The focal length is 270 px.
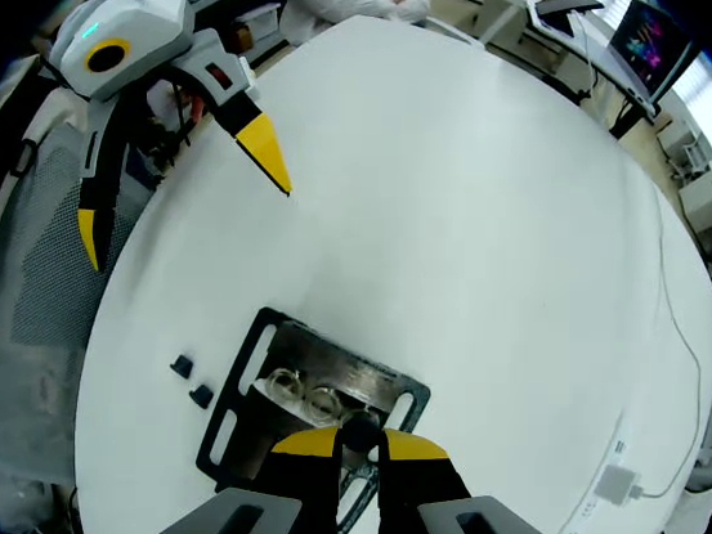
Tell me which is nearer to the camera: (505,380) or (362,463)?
(362,463)

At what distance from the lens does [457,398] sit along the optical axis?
0.174m

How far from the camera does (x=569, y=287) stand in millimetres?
201

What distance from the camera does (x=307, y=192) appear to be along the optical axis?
0.221 meters

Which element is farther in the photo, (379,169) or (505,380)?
(379,169)

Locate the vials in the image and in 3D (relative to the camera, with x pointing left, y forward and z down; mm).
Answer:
[298,389], at (31, 133, 65)

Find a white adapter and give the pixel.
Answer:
[613,485]

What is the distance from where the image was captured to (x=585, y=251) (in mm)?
212

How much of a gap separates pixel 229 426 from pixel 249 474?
4.3 cm

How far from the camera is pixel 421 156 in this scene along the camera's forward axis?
234 mm

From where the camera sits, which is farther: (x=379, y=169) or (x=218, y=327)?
(x=379, y=169)

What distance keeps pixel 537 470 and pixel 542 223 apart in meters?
0.233

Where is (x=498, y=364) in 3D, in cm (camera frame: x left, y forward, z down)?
(-11.1, 18.1, 7.3)

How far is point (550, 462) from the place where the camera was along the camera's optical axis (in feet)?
0.500

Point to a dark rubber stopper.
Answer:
(362, 427)

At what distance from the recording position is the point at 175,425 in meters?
0.162

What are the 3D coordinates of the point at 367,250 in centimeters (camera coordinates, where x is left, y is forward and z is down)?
(-0.9, 20.6, -1.3)

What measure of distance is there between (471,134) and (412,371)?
0.241m

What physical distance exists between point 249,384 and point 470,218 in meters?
0.221

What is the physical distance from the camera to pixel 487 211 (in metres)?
0.219
